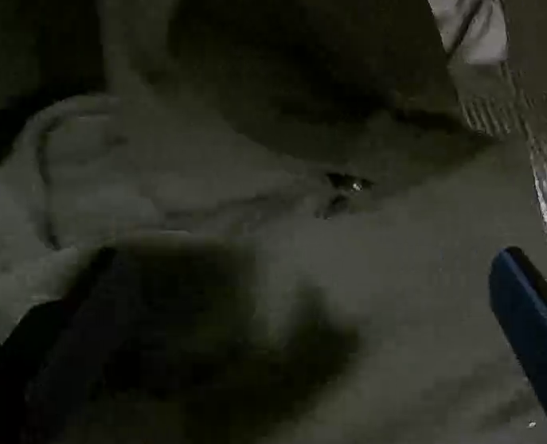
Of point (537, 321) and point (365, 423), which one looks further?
point (365, 423)

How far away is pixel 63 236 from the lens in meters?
0.235

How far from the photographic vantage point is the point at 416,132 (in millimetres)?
382

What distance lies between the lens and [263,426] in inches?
10.05

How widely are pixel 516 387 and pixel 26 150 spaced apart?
364 millimetres

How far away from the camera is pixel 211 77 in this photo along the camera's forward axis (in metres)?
0.270

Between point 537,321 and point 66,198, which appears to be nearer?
point 537,321

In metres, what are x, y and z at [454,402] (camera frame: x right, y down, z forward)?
(0.120, 0.130, 0.309)

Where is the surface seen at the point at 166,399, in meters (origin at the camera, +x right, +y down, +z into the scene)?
(-0.055, 0.093, 0.238)

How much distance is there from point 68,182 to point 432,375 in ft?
0.841

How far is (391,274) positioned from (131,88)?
0.211 m

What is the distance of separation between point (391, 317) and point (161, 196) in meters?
0.169

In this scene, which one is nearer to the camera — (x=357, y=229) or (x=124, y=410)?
(x=124, y=410)

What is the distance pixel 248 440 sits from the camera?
247 millimetres

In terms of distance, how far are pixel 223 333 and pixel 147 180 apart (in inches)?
3.72

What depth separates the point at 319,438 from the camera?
0.265m

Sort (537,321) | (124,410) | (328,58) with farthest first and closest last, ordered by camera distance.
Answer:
(328,58), (124,410), (537,321)

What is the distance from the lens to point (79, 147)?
0.761ft

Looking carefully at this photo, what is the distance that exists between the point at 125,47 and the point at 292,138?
0.127 meters

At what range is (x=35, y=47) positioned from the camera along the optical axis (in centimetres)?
19.7

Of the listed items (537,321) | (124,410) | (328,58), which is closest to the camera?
(537,321)

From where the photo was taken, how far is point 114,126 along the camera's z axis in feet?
0.804

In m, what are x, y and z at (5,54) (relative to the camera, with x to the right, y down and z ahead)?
(-0.123, -0.069, 0.188)
